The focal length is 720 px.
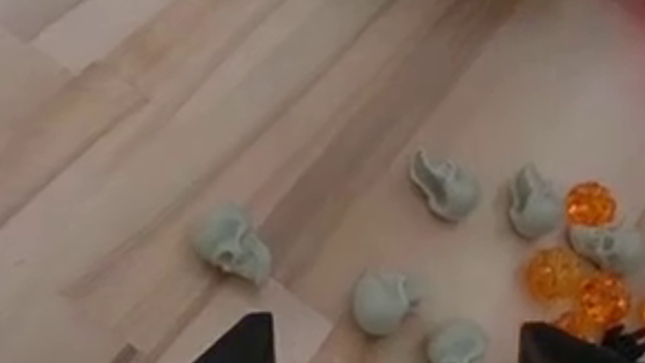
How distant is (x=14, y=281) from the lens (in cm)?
24.5

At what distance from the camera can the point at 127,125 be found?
286mm

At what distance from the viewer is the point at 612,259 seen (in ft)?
1.04

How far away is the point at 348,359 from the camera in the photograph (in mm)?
264

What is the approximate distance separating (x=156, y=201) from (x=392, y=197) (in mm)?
96

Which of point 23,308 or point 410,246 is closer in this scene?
point 23,308

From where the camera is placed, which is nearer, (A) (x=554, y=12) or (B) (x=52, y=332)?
(B) (x=52, y=332)

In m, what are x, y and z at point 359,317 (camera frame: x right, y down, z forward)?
(0.014, 0.051, 0.266)

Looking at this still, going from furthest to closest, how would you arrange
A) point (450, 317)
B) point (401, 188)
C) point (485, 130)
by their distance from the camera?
1. point (485, 130)
2. point (401, 188)
3. point (450, 317)

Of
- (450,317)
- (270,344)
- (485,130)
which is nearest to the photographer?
(270,344)

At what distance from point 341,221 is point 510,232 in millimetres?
79

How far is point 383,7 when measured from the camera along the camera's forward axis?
0.36 m

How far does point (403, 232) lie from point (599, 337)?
0.314 feet

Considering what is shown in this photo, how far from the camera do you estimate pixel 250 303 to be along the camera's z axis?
264 millimetres

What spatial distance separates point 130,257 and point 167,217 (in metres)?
0.02

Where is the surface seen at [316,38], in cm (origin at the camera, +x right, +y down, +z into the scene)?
(-0.2, -6.4, 33.4)

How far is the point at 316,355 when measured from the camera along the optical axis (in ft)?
0.86

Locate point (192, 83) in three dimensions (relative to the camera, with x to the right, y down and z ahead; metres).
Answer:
(-0.053, -0.039, 0.303)

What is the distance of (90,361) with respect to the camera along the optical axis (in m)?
0.24

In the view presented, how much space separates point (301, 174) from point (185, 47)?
0.07 m

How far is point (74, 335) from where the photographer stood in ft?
0.79

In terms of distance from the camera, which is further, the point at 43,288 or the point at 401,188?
the point at 401,188

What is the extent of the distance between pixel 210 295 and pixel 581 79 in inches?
9.01
